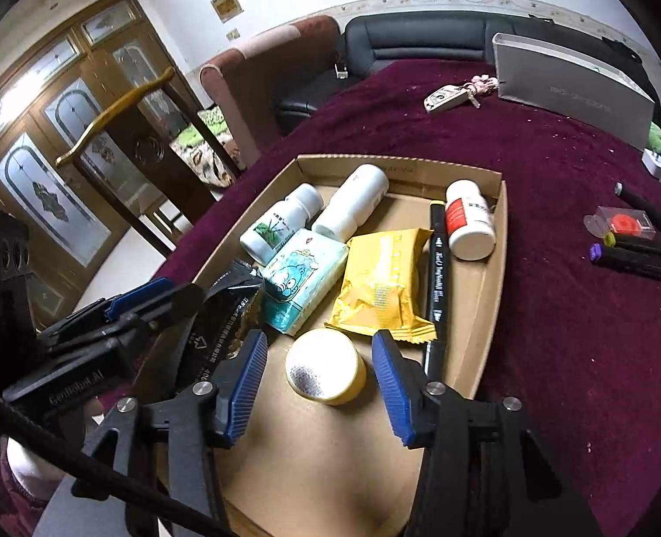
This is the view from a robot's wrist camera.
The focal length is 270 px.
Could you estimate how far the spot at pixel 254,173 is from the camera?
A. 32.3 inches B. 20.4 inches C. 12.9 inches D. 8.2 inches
C
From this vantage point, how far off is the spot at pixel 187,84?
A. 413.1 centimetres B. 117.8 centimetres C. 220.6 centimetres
C
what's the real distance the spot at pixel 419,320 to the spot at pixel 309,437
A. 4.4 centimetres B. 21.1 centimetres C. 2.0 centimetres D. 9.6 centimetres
D
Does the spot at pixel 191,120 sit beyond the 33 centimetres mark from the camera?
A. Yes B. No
A
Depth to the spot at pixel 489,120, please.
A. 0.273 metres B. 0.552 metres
A
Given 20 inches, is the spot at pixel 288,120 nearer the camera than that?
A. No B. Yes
A
